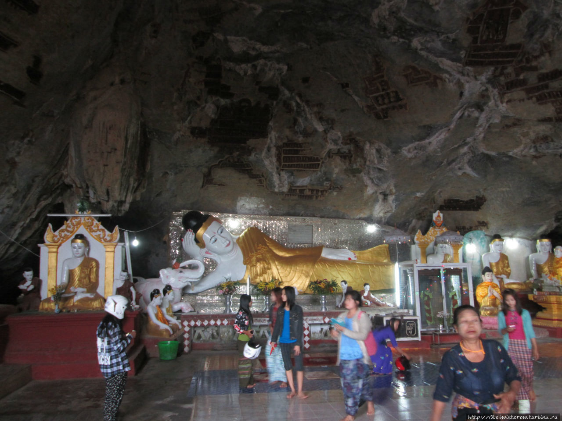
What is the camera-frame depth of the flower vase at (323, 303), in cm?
795.5
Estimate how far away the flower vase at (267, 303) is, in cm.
771.5
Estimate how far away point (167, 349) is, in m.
6.383
